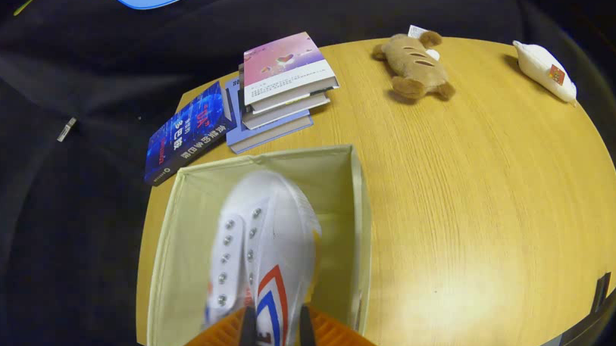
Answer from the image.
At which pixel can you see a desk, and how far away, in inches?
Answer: (470, 218), 11.3 inches
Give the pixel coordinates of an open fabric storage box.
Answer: (175, 232)
